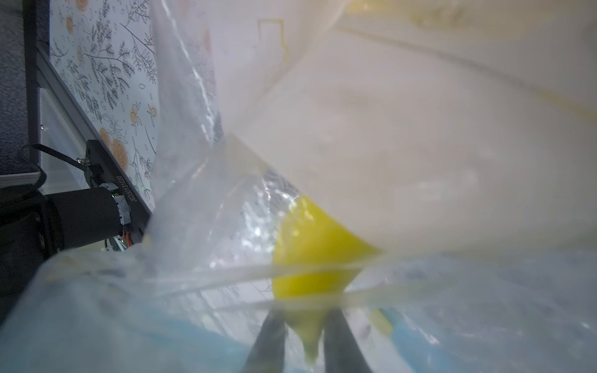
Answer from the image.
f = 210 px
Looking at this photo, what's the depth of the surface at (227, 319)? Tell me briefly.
I'd estimate 89 millimeters.
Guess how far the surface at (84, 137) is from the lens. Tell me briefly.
I'd estimate 302 millimeters.
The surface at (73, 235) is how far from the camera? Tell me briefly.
Its depth is about 227 millimeters.
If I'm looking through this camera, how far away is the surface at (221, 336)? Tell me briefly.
It's roughly 82 millimeters from the lens.
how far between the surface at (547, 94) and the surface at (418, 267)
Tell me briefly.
89 millimeters
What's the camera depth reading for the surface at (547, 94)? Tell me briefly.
Maybe 77 millimeters.
